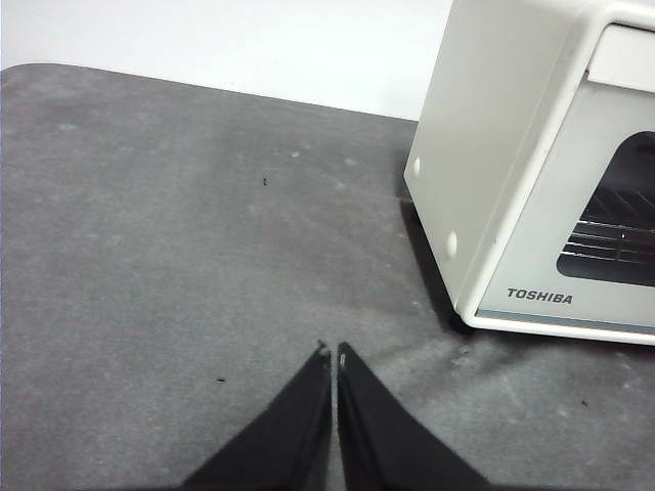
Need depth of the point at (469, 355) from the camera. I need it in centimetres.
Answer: The depth is 30.3 cm.
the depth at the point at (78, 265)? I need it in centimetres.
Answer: 31.1 cm or so.
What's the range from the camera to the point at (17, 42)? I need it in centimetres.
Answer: 63.4 cm.
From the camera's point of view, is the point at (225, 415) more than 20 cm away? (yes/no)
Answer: Yes.
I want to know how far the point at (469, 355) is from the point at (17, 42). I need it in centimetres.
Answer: It's about 71.1 cm.
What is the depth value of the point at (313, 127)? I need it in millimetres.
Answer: About 611 mm from the camera.
